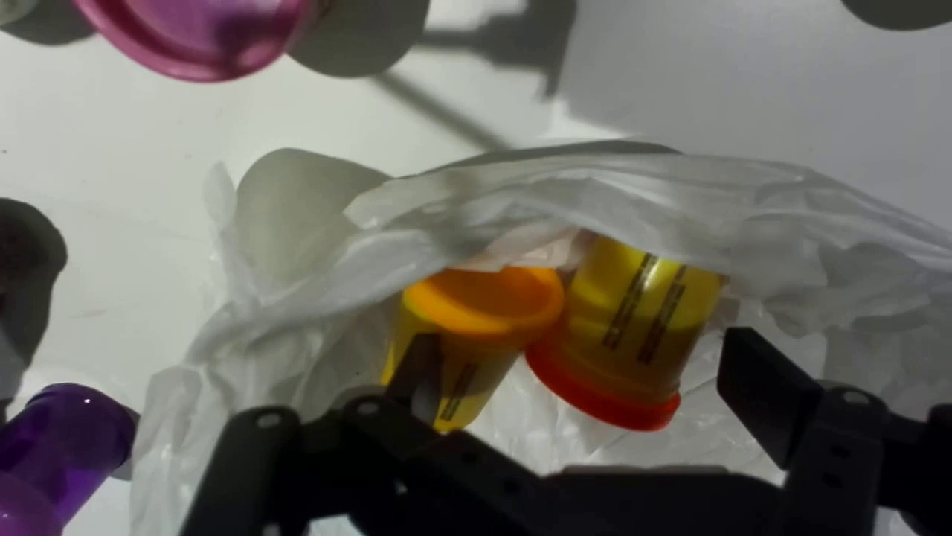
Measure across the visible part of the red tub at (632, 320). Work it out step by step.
Physical span ≈ 3.7 cm
Edge pixels: (565, 311), (688, 358)
Span in pixels = √((688 - 565)² + (358 - 311)²) = 132 px
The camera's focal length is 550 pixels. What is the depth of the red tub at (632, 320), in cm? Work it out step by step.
Depth = focal length × physical span / span in pixels = 550 × 3.7 / 132 = 15.4 cm
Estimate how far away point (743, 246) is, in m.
0.132
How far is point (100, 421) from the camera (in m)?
0.226
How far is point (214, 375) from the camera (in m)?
0.138
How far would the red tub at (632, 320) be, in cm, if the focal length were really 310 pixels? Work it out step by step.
Depth = focal length × physical span / span in pixels = 310 × 3.7 / 132 = 8.7 cm
